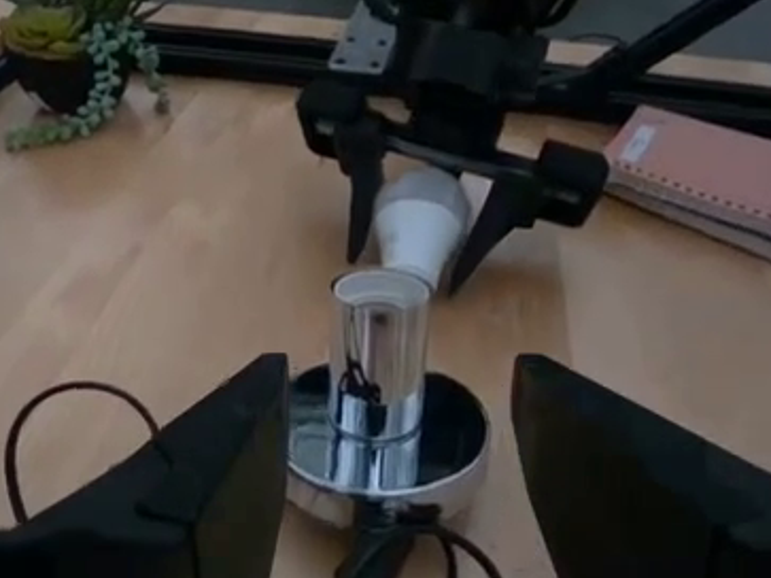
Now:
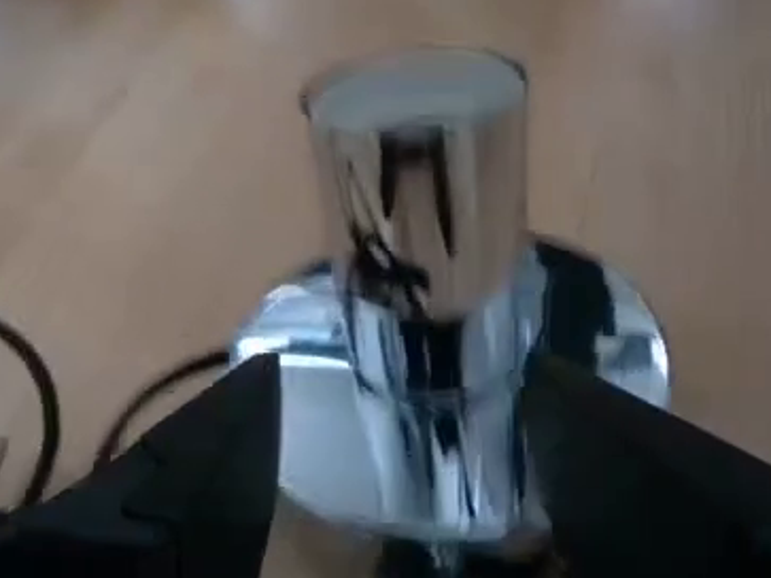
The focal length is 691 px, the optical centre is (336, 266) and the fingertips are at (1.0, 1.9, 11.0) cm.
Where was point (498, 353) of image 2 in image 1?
[408, 421]
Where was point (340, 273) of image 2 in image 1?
[337, 379]
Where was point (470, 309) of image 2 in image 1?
[398, 399]
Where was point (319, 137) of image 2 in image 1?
[337, 305]
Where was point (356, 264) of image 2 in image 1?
[345, 375]
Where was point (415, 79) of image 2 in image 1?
[382, 290]
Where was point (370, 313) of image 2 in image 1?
[351, 399]
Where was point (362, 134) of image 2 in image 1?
[360, 307]
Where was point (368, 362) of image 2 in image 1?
[346, 423]
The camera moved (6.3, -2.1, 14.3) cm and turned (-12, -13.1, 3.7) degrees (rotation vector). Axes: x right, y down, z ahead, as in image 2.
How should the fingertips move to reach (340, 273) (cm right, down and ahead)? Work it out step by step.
In image 1: (337, 379)
Lens distortion: small
With the camera's turn undone = (337, 379) rotated by (12, 13.1, -3.7) degrees = (500, 228)
Disparity in x = 500 - 340 = 160 px
Pixels from centre = 500 - 336 = 164 px
Depth = (focal length · move right - pixels from centre · move ahead) / disparity = (691 · 6.3 - 164 · 14.3) / 160 = (4353.3 - 2345.2) / 160 = 2008.1 / 160 = 12.6 cm
Right of the camera = (x - centre x) · depth / focal length = (340 - 336) · 12.6 / 691 = 0.1 cm
Down from the camera = (y - centre y) · depth / focal length = (273 - 266) · 12.6 / 691 = 0.1 cm
Offset = (right, down, depth) - fingertips = (0.1, 0.1, 12.6) - (1.0, 1.9, 11.0) = (-0.9, -1.8, 1.6) cm
Between the fingers? no
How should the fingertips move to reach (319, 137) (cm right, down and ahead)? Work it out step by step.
In image 1: (337, 305)
Lens distortion: small
With the camera's turn undone = (337, 305) rotated by (12, 13.1, -3.7) degrees = (497, 152)
Disparity in x = 497 - 319 = 178 px
Pixels from centre = 497 - 336 = 161 px
Depth = (focal length · move right - pixels from centre · move ahead) / disparity = (691 · 6.3 - 161 · 14.3) / 178 = (4353.3 - 2302.3) / 178 = 2051 / 178 = 11.5 cm
Right of the camera = (x - centre x) · depth / focal length = (319 - 336) · 11.5 / 691 = -0.3 cm
Down from the camera = (y - centre y) · depth / focal length = (137 - 266) · 11.5 / 691 = -2.1 cm
Offset = (right, down, depth) - fingertips = (-0.3, -2.1, 11.5) - (1.0, 1.9, 11.0) = (-1.3, -4.0, 0.5) cm
Between the fingers? no
